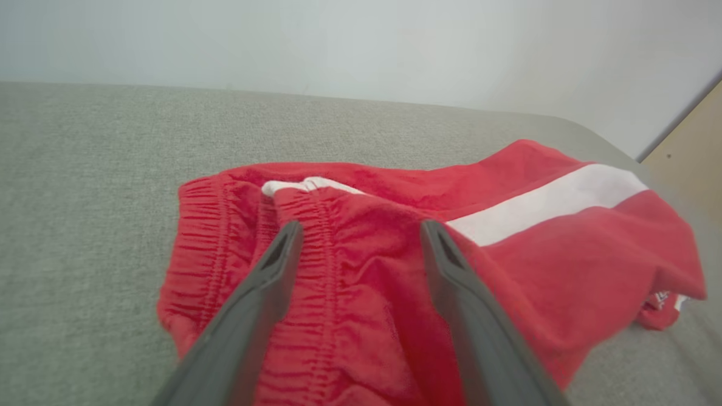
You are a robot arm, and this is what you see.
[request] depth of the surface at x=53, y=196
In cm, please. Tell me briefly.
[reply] The camera is separated from the surface at x=53, y=196 by 13.2 centimetres.
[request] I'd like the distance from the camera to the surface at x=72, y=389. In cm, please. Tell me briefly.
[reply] The range from the camera to the surface at x=72, y=389 is 8.6 centimetres.
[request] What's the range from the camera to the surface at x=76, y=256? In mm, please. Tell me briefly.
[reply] Relative to the camera, the surface at x=76, y=256 sits at a depth of 115 millimetres.
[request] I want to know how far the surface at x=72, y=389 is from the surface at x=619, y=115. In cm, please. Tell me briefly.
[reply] The surface at x=72, y=389 and the surface at x=619, y=115 sit about 119.8 centimetres from each other.
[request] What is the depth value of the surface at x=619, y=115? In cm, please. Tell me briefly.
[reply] Looking through the camera, the surface at x=619, y=115 is about 86.4 centimetres away.
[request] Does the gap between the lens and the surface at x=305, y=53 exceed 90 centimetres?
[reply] No
